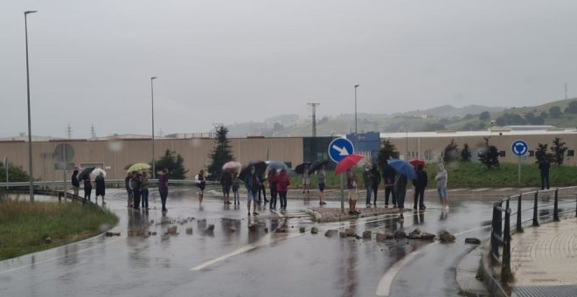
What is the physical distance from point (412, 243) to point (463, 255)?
1.87 metres

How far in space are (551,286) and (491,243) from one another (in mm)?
1658

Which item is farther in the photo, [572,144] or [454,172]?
[572,144]

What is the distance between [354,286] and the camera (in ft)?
33.8

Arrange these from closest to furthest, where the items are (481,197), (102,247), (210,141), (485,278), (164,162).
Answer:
(485,278)
(102,247)
(481,197)
(164,162)
(210,141)

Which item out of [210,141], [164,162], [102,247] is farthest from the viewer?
[210,141]

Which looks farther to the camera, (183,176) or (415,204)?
(183,176)

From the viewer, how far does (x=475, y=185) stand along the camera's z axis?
1432 inches

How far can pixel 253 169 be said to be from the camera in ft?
80.7

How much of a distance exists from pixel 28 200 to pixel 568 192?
20073mm

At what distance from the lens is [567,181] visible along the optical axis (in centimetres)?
3475

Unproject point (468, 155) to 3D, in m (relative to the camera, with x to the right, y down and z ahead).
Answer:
(12.03, 0.44, 48.28)

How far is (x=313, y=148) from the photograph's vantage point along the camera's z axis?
3140 inches

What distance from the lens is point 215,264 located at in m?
12.6

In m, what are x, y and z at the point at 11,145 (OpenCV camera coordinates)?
(-29.84, -0.33, 77.75)

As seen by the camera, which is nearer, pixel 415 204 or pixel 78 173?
pixel 415 204

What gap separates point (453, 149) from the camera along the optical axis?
1909 inches

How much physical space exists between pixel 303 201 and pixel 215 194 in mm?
10005

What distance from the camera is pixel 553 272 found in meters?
10.6

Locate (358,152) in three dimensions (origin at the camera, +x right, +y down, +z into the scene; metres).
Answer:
(5.54, 0.31, 56.72)

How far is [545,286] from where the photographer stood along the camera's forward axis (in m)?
9.37

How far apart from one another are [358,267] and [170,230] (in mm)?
7522

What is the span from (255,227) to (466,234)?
5.27 m
